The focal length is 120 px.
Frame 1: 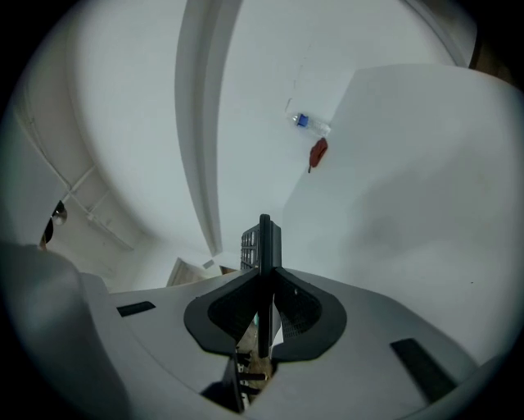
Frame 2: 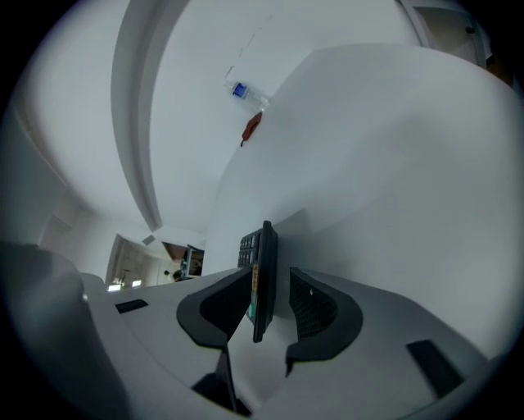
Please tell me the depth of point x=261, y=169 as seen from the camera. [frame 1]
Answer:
723 millimetres from the camera.
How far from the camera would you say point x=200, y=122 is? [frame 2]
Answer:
About 520 millimetres.
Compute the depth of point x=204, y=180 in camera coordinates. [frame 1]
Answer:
818 millimetres.
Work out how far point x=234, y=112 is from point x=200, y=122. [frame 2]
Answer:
Around 187 millimetres, point to point.
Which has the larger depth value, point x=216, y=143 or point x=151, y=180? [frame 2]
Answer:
Point x=151, y=180 is the more distant one.
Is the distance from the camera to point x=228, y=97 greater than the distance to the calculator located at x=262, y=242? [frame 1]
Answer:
Yes.
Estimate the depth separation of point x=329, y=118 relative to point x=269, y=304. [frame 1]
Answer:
by 360 millimetres
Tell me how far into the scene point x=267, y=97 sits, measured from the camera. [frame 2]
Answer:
Its depth is about 435 millimetres.
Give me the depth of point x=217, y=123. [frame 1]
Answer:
About 541 millimetres.
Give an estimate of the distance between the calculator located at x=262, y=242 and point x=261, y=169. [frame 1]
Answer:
669 millimetres
